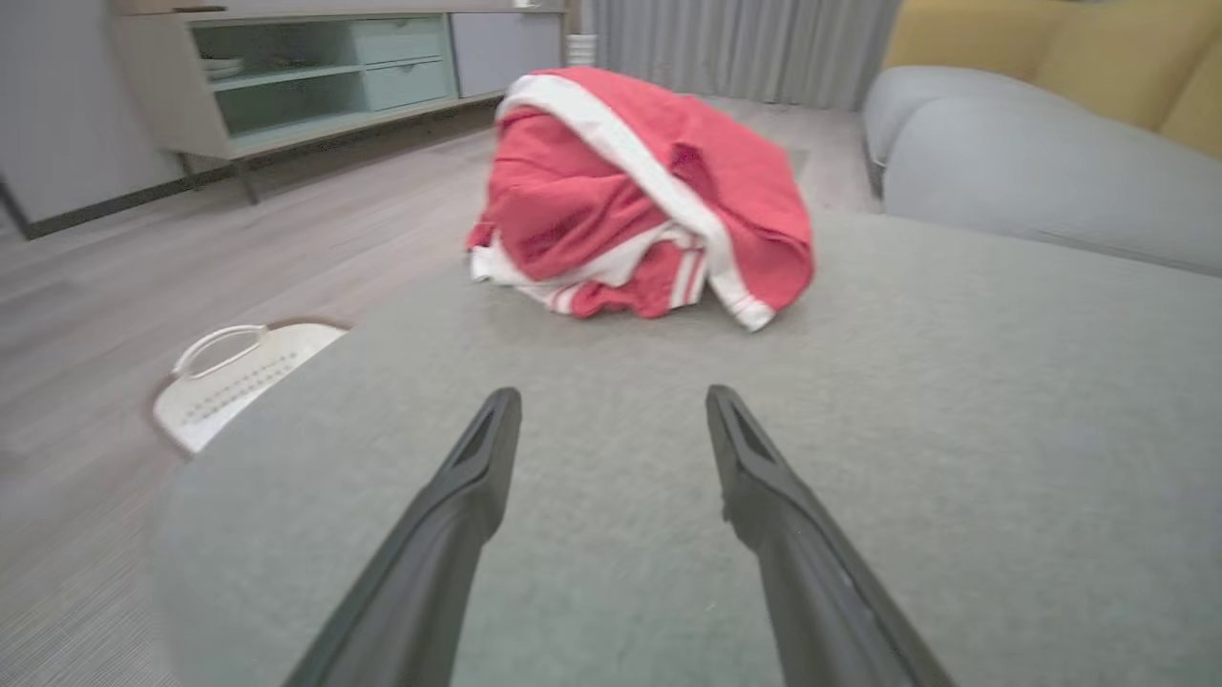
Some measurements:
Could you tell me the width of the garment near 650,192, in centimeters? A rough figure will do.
The garment near 650,192: about 18 centimeters.
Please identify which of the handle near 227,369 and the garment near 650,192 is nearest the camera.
The garment, it seems.
